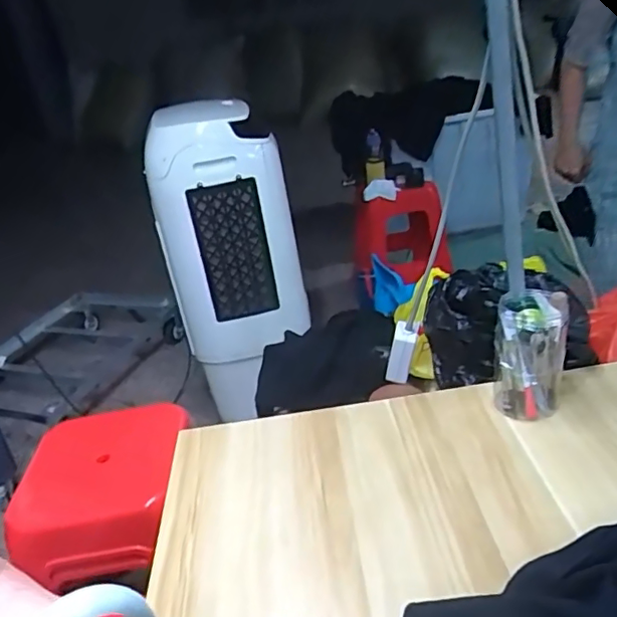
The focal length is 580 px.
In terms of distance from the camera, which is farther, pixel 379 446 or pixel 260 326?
pixel 260 326

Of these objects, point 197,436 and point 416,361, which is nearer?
point 197,436

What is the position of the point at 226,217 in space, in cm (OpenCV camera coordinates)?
(-20.6, -22.9, 146.0)

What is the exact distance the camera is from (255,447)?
0.799 meters

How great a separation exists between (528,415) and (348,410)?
0.237 meters

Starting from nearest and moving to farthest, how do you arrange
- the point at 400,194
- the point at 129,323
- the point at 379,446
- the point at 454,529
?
the point at 454,529 → the point at 379,446 → the point at 400,194 → the point at 129,323

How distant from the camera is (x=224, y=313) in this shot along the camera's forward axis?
1.574m

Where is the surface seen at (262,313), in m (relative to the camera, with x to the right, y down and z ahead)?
(-0.124, 0.012, 1.572)

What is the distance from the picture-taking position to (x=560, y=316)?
0.688 m

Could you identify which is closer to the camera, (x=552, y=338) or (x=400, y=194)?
(x=552, y=338)

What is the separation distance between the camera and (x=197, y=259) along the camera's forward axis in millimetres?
1537

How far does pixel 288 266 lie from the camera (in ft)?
5.235

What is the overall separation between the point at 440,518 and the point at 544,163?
2283 millimetres

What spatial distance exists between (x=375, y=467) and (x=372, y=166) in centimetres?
174.5

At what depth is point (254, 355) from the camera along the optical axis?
163.6cm

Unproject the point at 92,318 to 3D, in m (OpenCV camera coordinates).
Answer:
(-0.955, 0.042, 2.573)

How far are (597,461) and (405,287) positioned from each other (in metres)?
1.276

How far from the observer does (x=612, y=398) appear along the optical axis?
74.7 centimetres

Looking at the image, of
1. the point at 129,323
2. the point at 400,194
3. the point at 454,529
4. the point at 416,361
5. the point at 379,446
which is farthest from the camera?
the point at 129,323

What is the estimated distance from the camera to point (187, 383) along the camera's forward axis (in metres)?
2.168

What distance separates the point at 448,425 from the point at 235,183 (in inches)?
35.10

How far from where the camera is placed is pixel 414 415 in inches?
31.22

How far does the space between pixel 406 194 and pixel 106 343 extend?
1340mm
